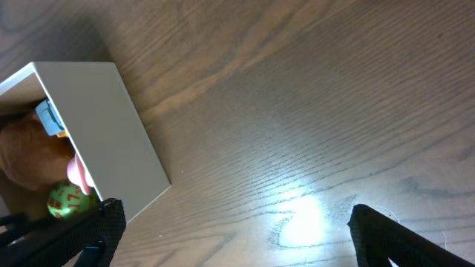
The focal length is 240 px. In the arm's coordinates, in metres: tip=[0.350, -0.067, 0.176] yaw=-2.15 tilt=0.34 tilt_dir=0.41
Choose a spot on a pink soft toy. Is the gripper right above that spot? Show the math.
Pink soft toy: at (79, 177)
Where the gripper would land: (283, 124)
Gap right in the image ~ -0.251 m
Gap up in the image ~ -0.076 m
Image right, in the arm's axes = (cos(yaw), sin(yaw)) = (cos(-2.15), sin(-2.15)) = (-0.547, -0.837)
Image up, in the arm's axes = (-sin(yaw), cos(yaw)) = (0.837, -0.547)
Move = gap right * image right + gap up * image up = -0.251 * (-0.547, -0.837) + (-0.076) * (0.837, -0.547) = (0.074, 0.252) m
Target = tip + move = (0.350, -0.067) + (0.074, 0.252) = (0.424, 0.185) m
Distance to move = sqrt(0.074**2 + 0.252**2) = 0.263 m
Lined up (within 0.02 m)? 0.263 >= 0.02, so no
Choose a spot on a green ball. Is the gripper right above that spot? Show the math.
Green ball: at (68, 202)
Where the gripper would land: (283, 124)
Gap right in the image ~ -0.278 m
Gap up in the image ~ -0.116 m
Image right, in the arm's axes = (cos(yaw), sin(yaw)) = (cos(-2.15), sin(-2.15)) = (-0.547, -0.837)
Image up, in the arm's axes = (-sin(yaw), cos(yaw)) = (0.837, -0.547)
Move = gap right * image right + gap up * image up = -0.278 * (-0.547, -0.837) + (-0.116) * (0.837, -0.547) = (0.055, 0.296) m
Target = tip + move = (0.350, -0.067) + (0.055, 0.296) = (0.405, 0.229) m
Distance to move = sqrt(0.055**2 + 0.296**2) = 0.301 m
Lined up (within 0.02 m)? 0.301 >= 0.02, so no
